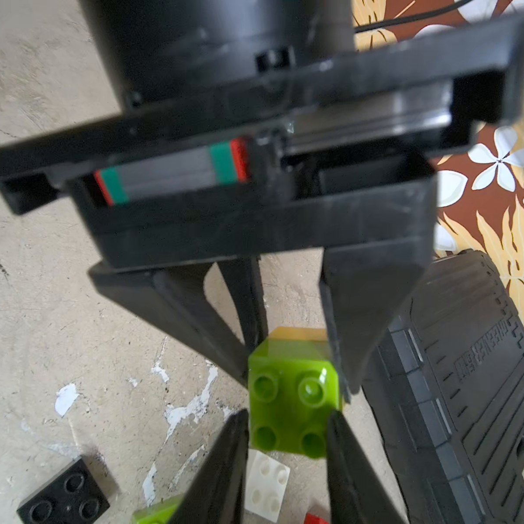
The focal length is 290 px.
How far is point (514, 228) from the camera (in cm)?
50.5
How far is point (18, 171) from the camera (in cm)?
5.7
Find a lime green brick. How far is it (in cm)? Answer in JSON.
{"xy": [294, 380], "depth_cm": 9.8}
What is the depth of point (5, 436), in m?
0.172
